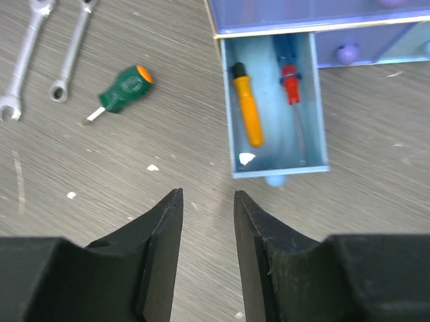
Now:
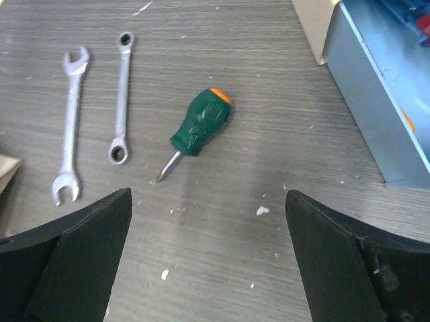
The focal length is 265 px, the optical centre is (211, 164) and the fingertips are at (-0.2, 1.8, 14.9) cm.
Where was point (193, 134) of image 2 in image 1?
[114, 97]
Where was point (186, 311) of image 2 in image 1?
[80, 224]
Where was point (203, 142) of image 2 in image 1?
[123, 105]
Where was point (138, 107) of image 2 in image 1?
[85, 60]
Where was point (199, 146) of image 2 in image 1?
[120, 107]
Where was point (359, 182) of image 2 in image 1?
[222, 167]
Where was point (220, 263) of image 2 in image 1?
[113, 196]
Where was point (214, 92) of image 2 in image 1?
[139, 70]
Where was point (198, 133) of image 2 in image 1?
[117, 97]
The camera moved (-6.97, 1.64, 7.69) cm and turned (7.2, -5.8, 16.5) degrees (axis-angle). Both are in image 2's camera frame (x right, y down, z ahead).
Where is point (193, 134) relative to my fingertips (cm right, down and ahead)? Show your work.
In image 1: (114, 97)
Lens distortion: small
Without the rotation = (114, 97) rotated by (-7.2, 5.8, -16.5) degrees = (135, 158)
Disparity in x = 135 - 193 = -58 px
Pixels from centre = 135 - 211 = -76 px
Depth = (focal length * move right - pixels from centre * move ahead) / disparity = (265 * (-6.97) - (-76) * 7.69) / (-58) = (-1847.05 - (-584.44)) / (-58) = -1262.61 / (-58) = 21.8 cm
Right of the camera = (x - centre x) * depth / focal length = (193 - 211) * 21.8 / 265 = -1.5 cm
Down from the camera = (y - centre y) * depth / focal length = (134 - 164) * 21.8 / 265 = -2.5 cm
Offset = (right, down, depth) - fingertips = (-1.5, -2.5, 21.8) - (-0.2, 1.8, 14.9) = (-1.3, -4.3, 6.9) cm
Would closing now pinch that exact spot? no
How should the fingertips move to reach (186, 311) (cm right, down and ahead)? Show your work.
In image 1: (80, 224)
Lens distortion: small
Without the rotation = (80, 224) rotated by (-7.2, 5.8, -16.5) degrees = (133, 288)
Disparity in x = 133 - 186 = -53 px
Pixels from centre = 133 - 211 = -78 px
Depth = (focal length * move right - pixels from centre * move ahead) / disparity = (265 * (-6.97) - (-78) * 7.69) / (-53) = (-1847.05 - (-599.82)) / (-53) = -1247.23 / (-53) = 23.5 cm
Right of the camera ≈ -2.2 cm
Down from the camera ≈ 13.2 cm
Offset = (right, down, depth) - fingertips = (-2.2, 13.2, 23.5) - (-0.2, 1.8, 14.9) = (-2.0, 11.4, 8.6) cm
Would closing now pinch that exact spot? no
